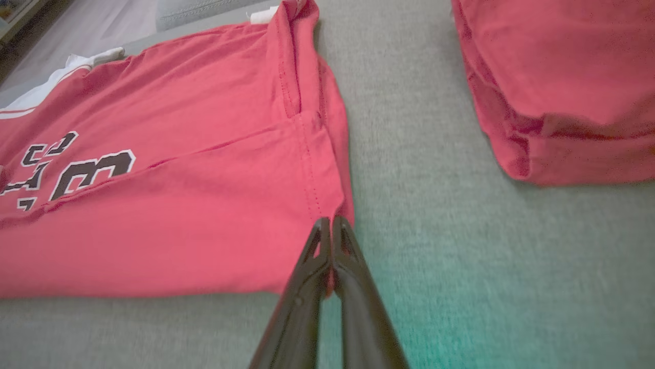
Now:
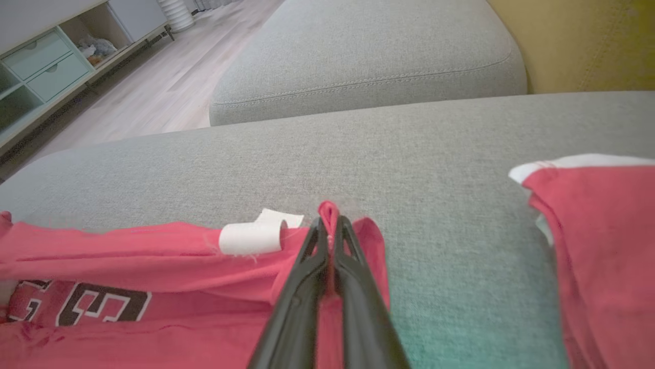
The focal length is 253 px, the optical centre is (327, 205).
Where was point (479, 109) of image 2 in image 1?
out of view
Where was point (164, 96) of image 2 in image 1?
[96, 44]
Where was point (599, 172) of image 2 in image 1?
out of view
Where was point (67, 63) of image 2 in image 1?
out of view
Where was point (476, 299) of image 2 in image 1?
[408, 76]
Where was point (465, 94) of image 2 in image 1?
out of view
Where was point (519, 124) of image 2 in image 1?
out of view
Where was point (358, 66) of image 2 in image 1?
out of view
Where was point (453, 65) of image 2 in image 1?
out of view
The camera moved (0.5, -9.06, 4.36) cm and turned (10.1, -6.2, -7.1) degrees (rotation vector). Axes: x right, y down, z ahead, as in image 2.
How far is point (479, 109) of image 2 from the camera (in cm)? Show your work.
Same point in image 1: out of view, so can't triangulate
Estimated depth ≈ 22.9 cm
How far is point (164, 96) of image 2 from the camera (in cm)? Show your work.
Same point in image 1: (96, 44)
Lens distortion: too large to triangulate
Estimated depth ≈ 150.7 cm
